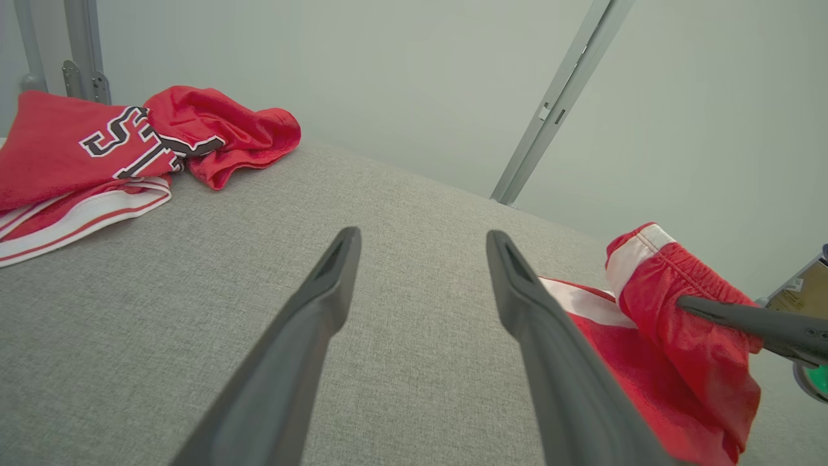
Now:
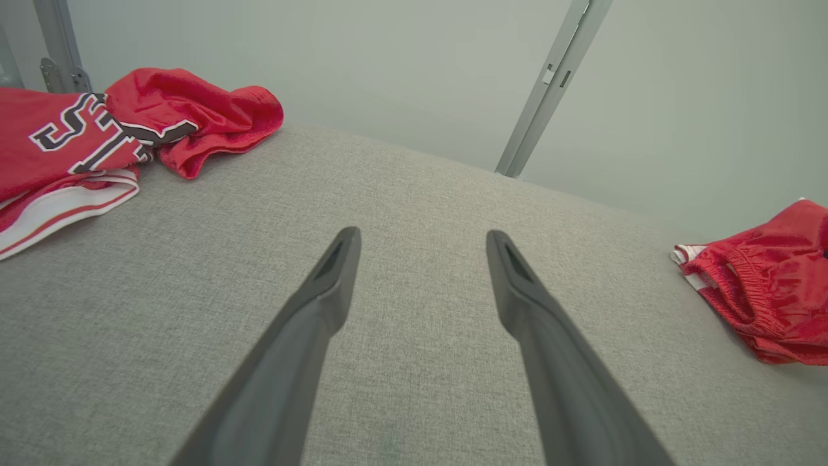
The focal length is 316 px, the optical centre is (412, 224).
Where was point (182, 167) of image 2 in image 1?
[211, 178]
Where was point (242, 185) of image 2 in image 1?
[263, 198]
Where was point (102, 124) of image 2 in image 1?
[144, 136]
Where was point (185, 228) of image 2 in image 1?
[212, 234]
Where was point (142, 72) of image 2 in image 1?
[178, 89]
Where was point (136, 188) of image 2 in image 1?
[168, 194]
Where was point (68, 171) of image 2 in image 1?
[113, 176]
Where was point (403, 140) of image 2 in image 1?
[406, 162]
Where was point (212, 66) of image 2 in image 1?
[231, 82]
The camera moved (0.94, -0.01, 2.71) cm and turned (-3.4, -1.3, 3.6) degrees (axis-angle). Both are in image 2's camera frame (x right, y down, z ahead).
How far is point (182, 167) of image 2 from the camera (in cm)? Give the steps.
Same point in image 1: (211, 178)
Lens distortion: small
Corrected for the turn = (211, 178) rotated by (3.4, 1.3, -3.6) degrees = (216, 172)
Disparity in x = 216 - 182 = 34 px
Pixels from centre = 216 - 412 = -196 px
Depth = (focal length * move right - pixels from centre * move ahead) / disparity = (316 * 0.94 - (-196) * 2.71) / 34 = (297.04 - (-531.16)) / 34 = 828.2 / 34 = 24.4 cm
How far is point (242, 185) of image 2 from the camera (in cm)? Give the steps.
Same point in image 1: (263, 198)
Lens distortion: small
Corrected for the turn = (263, 198) rotated by (3.4, 1.3, -3.6) degrees = (269, 189)
Disparity in x = 269 - 242 = 27 px
Pixels from centre = 269 - 412 = -143 px
Depth = (focal length * move right - pixels from centre * move ahead) / disparity = (316 * 0.94 - (-143) * 2.71) / 27 = (297.04 - (-387.53)) / 27 = 684.57 / 27 = 25.4 cm
